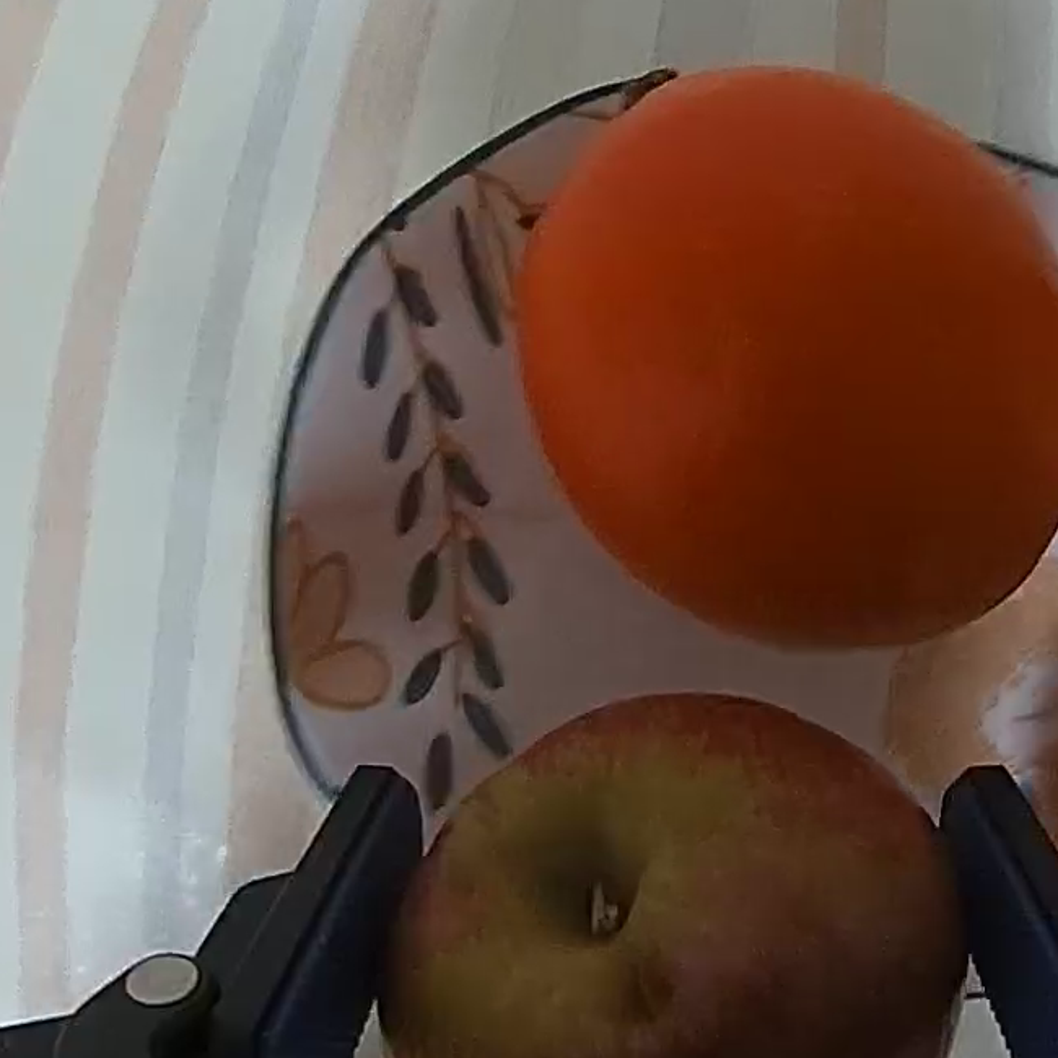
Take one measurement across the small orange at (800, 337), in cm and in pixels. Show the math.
Actual size ≈ 7.2 cm
Endpoints: (800, 70), (800, 647)
Size in the image = 647 - 70 = 577 px
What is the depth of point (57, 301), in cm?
15.2
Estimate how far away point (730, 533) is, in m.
0.117
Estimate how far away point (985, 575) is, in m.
0.125
